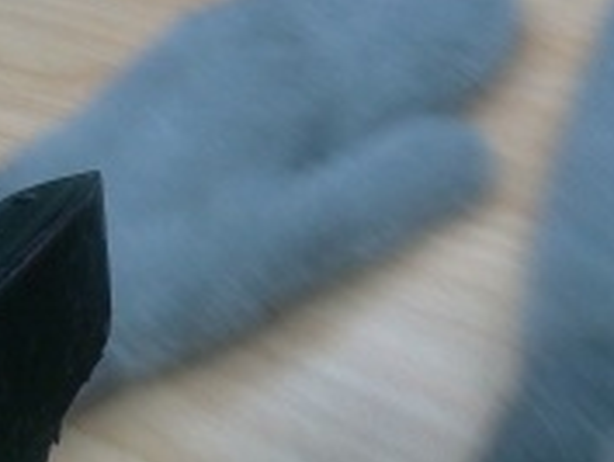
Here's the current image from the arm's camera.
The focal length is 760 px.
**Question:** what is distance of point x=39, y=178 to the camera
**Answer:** 21.2 cm

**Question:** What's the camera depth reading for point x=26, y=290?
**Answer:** 7.3 cm

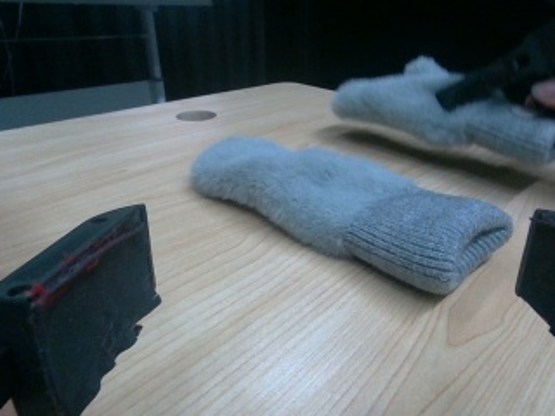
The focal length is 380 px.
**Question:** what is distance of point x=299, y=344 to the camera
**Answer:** 16.6 cm

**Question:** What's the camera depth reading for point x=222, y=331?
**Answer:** 17.3 cm

